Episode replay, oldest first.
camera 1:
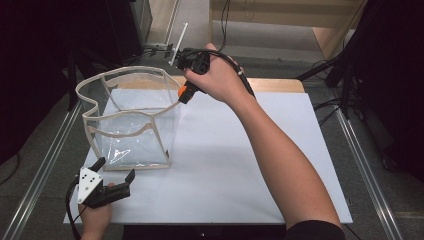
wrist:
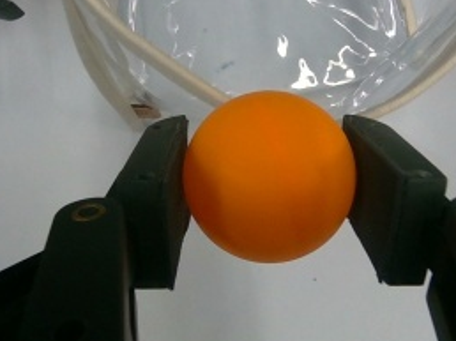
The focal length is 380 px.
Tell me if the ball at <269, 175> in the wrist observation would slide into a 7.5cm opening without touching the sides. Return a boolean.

True

